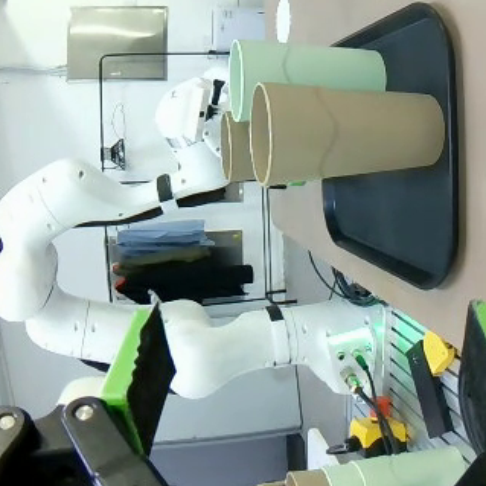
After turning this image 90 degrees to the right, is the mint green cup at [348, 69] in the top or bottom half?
Bottom
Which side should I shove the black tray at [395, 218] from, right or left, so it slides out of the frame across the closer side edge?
Left
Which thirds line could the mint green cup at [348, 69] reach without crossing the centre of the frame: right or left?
Right
